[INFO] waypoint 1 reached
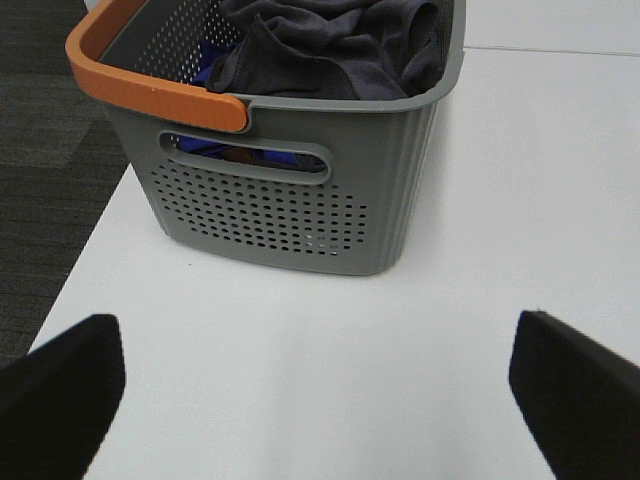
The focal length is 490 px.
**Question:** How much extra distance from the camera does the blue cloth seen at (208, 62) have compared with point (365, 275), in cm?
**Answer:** about 10 cm

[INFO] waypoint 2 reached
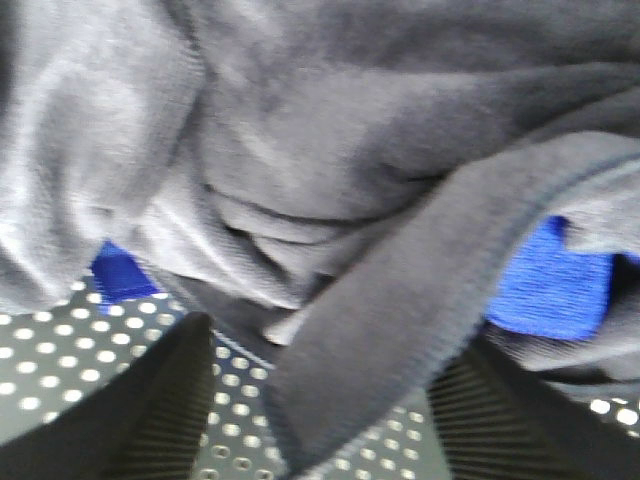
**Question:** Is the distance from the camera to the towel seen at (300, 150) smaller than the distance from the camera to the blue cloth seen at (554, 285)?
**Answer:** yep

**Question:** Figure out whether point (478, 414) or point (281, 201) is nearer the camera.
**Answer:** point (478, 414)

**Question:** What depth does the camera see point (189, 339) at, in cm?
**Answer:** about 10 cm

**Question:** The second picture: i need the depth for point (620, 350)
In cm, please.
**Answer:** about 17 cm

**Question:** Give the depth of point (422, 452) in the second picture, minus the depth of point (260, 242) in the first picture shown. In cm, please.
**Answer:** -18 cm

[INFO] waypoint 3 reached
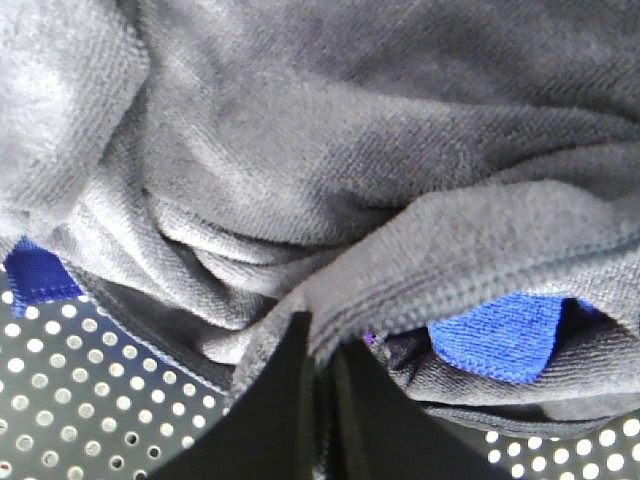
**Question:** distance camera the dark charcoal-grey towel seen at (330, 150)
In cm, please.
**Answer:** about 12 cm

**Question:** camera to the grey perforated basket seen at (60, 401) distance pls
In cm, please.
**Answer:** about 19 cm

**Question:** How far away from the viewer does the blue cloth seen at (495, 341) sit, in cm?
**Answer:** about 16 cm

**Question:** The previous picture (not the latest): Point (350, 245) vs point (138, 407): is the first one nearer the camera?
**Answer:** nope

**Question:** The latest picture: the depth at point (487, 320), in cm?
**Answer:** about 16 cm

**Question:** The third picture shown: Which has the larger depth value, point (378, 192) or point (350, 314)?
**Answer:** point (378, 192)

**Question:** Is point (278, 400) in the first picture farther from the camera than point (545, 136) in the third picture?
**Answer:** yep

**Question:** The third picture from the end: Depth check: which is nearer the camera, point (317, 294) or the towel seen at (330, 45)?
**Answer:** point (317, 294)

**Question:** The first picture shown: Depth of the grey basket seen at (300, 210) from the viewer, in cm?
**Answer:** about 37 cm

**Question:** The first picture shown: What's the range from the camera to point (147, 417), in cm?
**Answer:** about 36 cm

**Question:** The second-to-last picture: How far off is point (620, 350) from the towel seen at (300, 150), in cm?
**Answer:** about 13 cm

